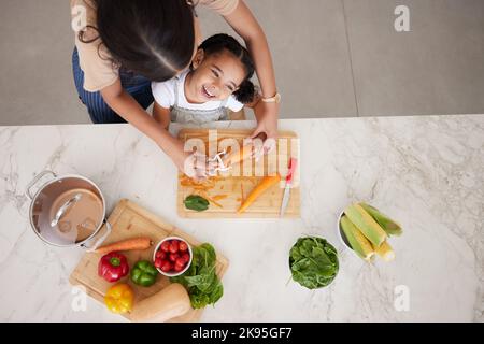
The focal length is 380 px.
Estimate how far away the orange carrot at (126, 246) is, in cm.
103.2
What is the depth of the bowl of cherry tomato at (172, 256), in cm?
99.1
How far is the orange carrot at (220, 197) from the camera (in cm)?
110.8
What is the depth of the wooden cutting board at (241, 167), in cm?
111.6
